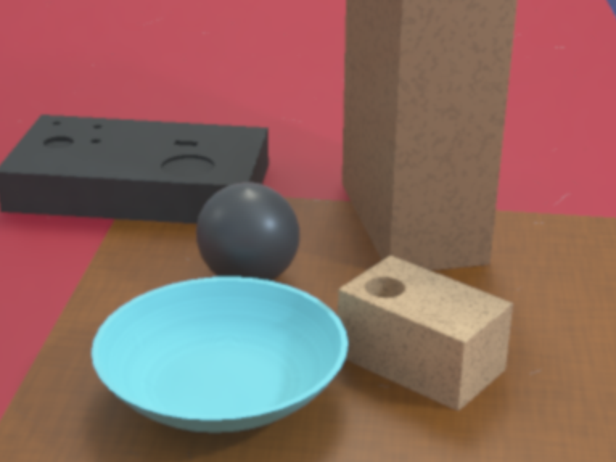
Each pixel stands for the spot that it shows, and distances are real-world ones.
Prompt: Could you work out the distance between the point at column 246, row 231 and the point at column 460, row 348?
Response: 16.6 centimeters

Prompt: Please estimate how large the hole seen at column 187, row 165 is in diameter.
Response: 3.9 centimeters

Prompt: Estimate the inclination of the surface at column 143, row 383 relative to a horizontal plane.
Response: 32°

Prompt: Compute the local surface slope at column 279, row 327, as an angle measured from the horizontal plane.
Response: 42°

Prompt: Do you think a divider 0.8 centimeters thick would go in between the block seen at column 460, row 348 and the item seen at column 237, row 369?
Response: No

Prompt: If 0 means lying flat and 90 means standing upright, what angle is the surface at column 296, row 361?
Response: 32°

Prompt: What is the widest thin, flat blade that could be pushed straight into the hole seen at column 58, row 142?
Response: 2.2 centimeters

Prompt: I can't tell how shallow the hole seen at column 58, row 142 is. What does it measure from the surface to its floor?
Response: 0.4 centimeters

